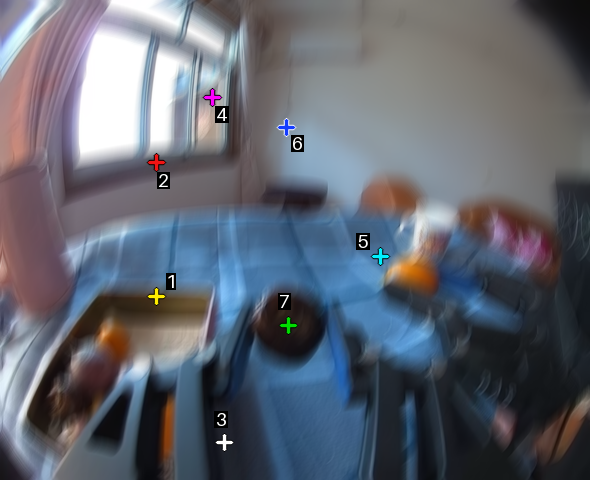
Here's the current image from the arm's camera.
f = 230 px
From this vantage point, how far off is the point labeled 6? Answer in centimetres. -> Roughly 224.5 cm
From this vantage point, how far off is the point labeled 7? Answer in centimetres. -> Roughly 10.3 cm
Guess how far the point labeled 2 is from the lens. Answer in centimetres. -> Roughly 121.4 cm
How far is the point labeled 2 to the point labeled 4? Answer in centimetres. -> Roughly 103.7 cm
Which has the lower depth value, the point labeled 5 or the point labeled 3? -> The point labeled 3
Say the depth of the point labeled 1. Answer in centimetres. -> Roughly 21.0 cm
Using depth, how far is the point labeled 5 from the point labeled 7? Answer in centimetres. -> Roughly 35.6 cm
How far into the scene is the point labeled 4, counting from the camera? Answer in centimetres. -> Roughly 170.9 cm
